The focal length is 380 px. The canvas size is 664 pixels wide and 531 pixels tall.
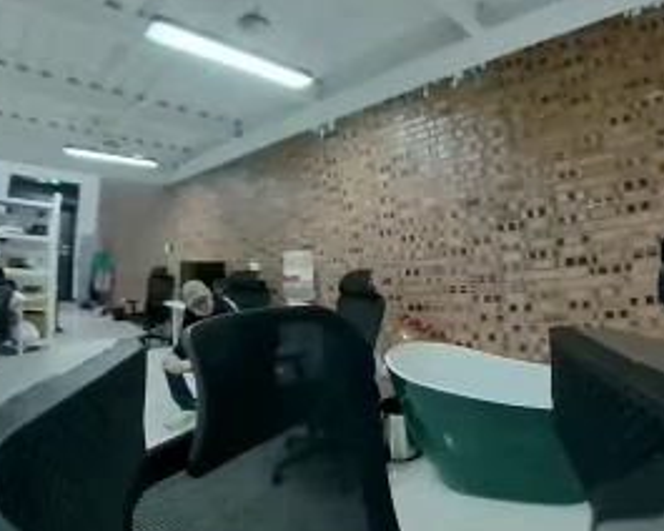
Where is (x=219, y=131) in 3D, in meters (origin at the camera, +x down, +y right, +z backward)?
(-1.612, -1.434, -4.416)

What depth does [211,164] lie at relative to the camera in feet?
15.878

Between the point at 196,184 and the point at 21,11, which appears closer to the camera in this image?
the point at 21,11

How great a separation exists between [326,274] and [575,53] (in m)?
2.529

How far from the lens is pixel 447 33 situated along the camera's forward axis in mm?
2340

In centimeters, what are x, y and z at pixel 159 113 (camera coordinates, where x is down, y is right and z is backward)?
(-162.6, -200.5, -387.1)

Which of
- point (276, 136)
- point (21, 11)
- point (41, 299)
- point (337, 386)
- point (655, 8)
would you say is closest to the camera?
point (337, 386)

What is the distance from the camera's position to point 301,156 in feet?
11.669

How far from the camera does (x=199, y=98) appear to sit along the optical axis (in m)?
3.687

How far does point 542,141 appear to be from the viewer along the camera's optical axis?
1.978m

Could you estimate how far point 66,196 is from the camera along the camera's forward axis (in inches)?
235.45

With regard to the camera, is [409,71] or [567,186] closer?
[567,186]

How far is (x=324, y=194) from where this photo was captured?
3.338 meters

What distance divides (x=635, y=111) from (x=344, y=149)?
2.228 m

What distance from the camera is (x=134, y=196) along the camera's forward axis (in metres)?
6.103

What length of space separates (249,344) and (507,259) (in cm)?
207.5

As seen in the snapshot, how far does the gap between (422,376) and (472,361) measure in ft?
1.167

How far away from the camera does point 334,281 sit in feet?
10.694

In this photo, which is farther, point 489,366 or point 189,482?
point 489,366

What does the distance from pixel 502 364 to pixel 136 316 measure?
17.904ft

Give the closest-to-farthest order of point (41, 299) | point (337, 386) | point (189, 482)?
point (189, 482)
point (337, 386)
point (41, 299)

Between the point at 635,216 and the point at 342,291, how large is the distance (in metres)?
1.792

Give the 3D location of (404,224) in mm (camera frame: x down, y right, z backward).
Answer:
(-290, 529, -2735)
